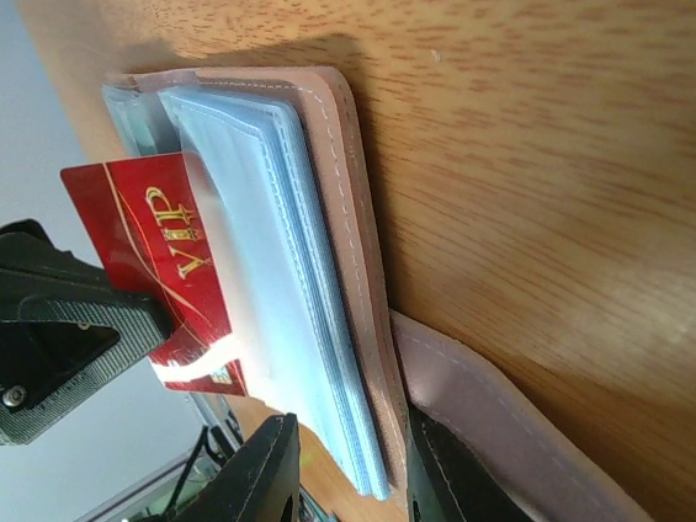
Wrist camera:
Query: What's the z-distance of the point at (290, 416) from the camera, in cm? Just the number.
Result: 9.2
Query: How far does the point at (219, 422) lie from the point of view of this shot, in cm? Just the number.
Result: 50.9
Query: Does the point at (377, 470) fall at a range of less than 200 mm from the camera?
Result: Yes
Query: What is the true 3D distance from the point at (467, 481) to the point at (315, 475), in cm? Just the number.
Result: 16.4
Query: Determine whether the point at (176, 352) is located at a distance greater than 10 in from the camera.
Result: No
